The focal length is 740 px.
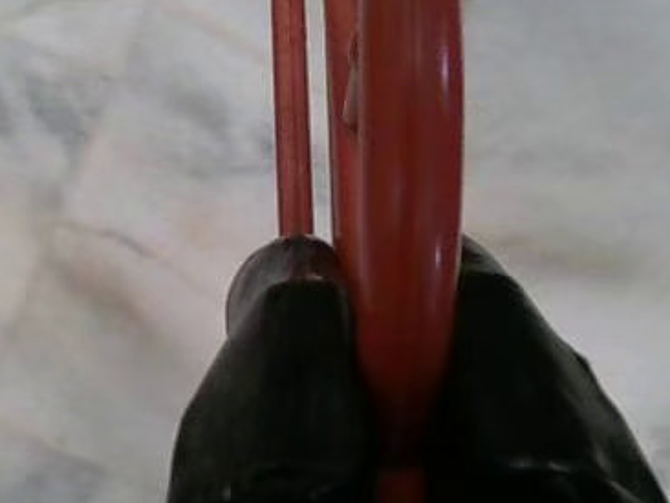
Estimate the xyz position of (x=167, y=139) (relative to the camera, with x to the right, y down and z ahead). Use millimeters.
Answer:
(-166, -111, 736)

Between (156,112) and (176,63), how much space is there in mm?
55

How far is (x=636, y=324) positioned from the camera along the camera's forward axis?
28.07 inches

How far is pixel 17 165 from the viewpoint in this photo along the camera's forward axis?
733 millimetres

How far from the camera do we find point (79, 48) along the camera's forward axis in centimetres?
75.9

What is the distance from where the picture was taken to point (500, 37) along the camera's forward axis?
0.756m

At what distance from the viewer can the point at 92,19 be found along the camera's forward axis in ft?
2.512

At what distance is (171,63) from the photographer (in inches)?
29.64

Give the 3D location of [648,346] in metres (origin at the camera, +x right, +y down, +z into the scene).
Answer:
(0.284, 0.087, 0.709)

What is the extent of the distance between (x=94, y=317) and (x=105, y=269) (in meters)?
0.047

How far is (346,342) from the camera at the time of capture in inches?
2.47

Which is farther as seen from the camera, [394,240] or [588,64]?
[588,64]

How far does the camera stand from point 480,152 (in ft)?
2.418

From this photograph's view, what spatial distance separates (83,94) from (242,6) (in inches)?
7.23

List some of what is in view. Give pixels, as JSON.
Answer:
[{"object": "red hanger", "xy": [407, 86]}]

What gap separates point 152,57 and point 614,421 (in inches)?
29.60

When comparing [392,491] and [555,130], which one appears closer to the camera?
[392,491]

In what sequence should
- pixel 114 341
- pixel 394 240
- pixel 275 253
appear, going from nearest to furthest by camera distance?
1. pixel 394 240
2. pixel 275 253
3. pixel 114 341
